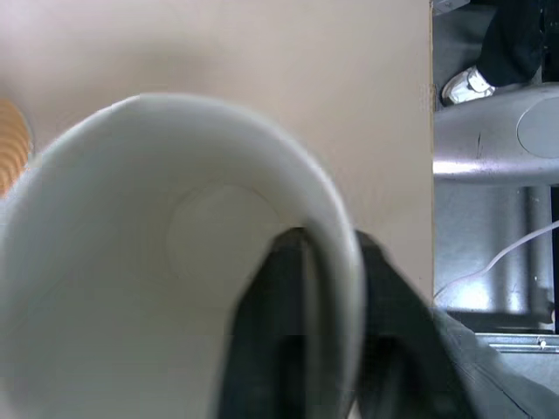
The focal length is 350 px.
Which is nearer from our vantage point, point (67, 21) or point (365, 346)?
point (365, 346)

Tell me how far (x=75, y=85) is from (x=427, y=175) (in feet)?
0.597

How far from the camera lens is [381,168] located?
0.180m

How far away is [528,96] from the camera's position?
0.307 m

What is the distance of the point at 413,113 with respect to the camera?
18.3 centimetres

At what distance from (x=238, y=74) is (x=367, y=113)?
0.070m

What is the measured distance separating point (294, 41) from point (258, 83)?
0.030 meters

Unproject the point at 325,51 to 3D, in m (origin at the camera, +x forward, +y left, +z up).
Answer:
(0.179, -0.024, 0.084)

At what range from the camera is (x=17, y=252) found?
0.069 metres

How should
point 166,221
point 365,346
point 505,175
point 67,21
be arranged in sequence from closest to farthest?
point 365,346 < point 166,221 < point 67,21 < point 505,175

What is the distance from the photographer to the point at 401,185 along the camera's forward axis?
0.591 ft

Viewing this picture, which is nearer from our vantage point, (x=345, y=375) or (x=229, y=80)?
(x=345, y=375)

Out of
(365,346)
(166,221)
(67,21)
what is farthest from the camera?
(67,21)

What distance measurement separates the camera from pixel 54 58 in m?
0.165

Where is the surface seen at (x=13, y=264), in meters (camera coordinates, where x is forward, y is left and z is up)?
(0.068, 0.054, -0.011)

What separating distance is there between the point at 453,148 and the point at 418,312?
32.6 centimetres

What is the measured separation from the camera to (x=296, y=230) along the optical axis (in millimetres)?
80

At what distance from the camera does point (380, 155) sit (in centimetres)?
18.1

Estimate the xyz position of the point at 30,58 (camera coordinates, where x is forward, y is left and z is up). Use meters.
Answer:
(0.163, 0.120, 0.074)

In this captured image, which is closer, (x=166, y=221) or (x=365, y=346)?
(x=365, y=346)

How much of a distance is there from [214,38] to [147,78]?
0.127 feet

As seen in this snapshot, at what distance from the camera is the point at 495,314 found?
2.862 ft

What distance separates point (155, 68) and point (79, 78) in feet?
0.121
